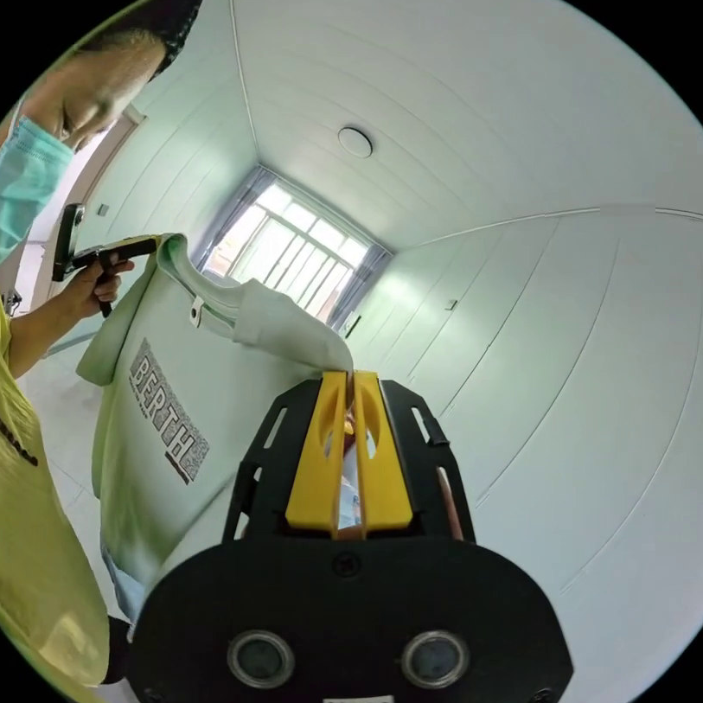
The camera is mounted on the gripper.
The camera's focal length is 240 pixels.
What is the depth value of pixel (348, 237)? Round it. 14 feet
I need to know which of pixel (311, 514) and pixel (237, 206) is farther from the camera. pixel (237, 206)
For this image, is pixel (341, 319) less than 22 feet away from the camera? yep
What's the range from the camera to pixel (290, 221)? Round it. 13 feet
